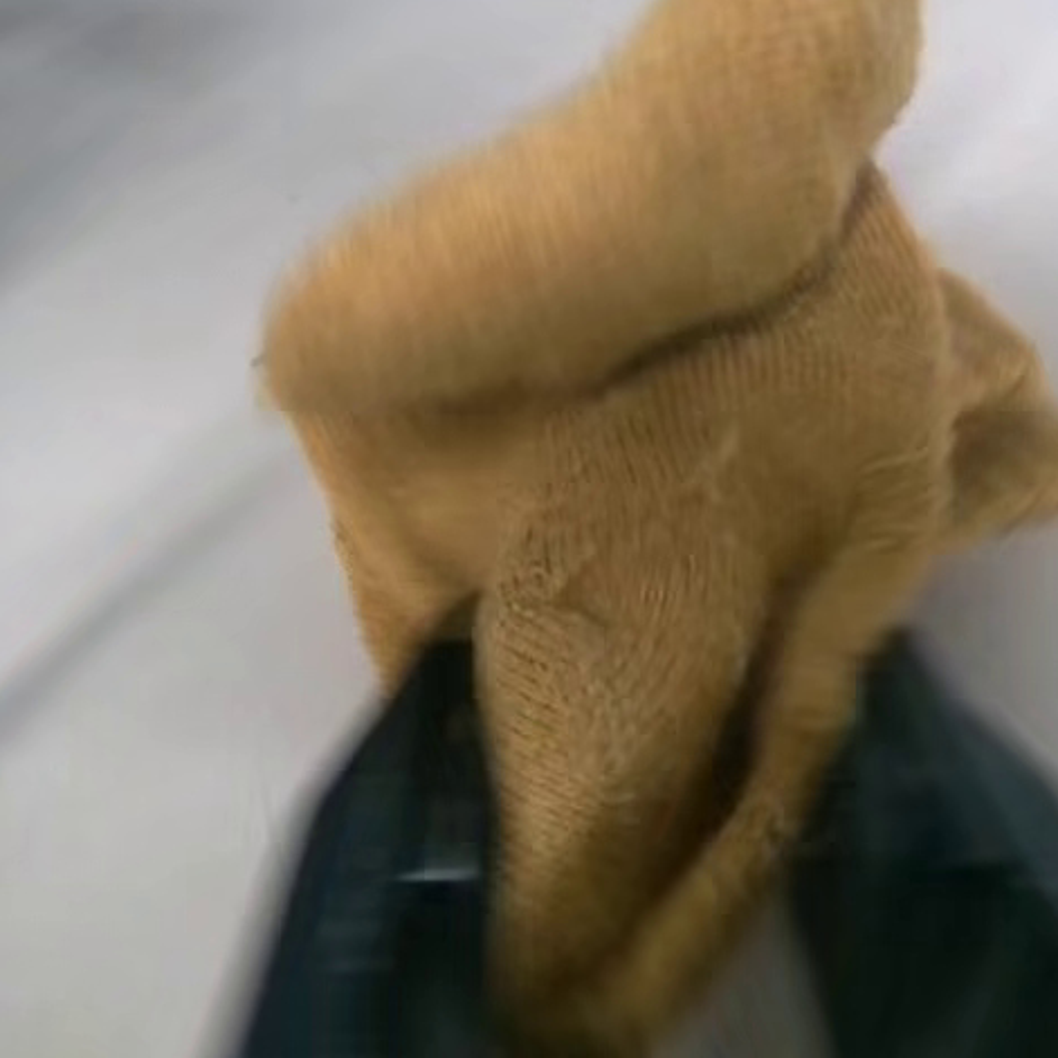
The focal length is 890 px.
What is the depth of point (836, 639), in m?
0.069
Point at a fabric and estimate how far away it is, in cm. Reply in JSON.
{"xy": [650, 407], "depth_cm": 6.7}
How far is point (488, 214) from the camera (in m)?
0.059
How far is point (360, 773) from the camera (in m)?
0.061
